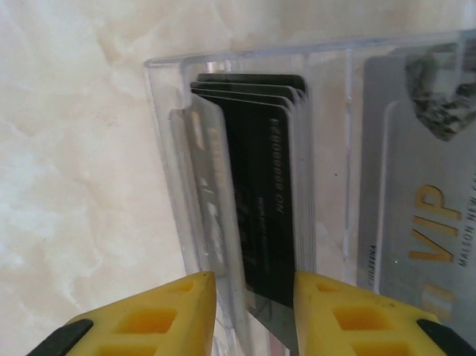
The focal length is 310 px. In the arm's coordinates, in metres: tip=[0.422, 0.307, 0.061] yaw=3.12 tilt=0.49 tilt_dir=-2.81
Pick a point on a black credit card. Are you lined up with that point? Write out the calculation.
Black credit card: pixel (266, 213)
Where the gripper would land: (243, 271)
Offset right in the picture ≈ 0.004 m
Offset up in the picture ≈ 0.023 m
Picture right, in the arm's axes = (cos(yaw), sin(yaw)) = (cos(3.12), sin(3.12)) = (-1.000, 0.022)
Picture up, in the arm's axes = (-sin(yaw), cos(yaw)) = (-0.022, -1.000)
Move = offset right * picture right + offset up * picture up = 0.004 * (-1.000, 0.022) + 0.023 * (-0.022, -1.000) = (-0.005, -0.023) m
New position = tip + move = (0.422, 0.307) + (-0.005, -0.023) = (0.417, 0.284) m
Length of the move = sqrt((-0.005)^2 + (-0.023)^2) = 0.024 m
Lined up (within 0.02 m)? 0.024 >= 0.02, so no
